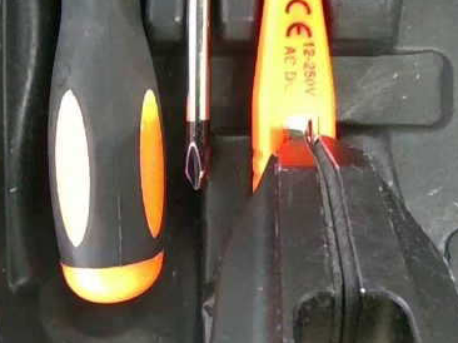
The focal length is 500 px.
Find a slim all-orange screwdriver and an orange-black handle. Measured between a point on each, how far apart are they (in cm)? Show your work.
Slim all-orange screwdriver: pixel (297, 39), depth ≈ 10.3 cm
Orange-black handle: pixel (103, 163), depth ≈ 9.6 cm
Difference across the image ≈ 4.5 cm
Depth difference = 10.3 - 9.6 = 0.7 cm
Straight-line distance = sqrt(difference across the image^2 + depth difference^2) = sqrt(4.5^2 + 0.7^2) = 4.6 cm
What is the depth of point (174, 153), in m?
0.114
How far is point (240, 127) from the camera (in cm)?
11.6
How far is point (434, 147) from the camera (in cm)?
12.0
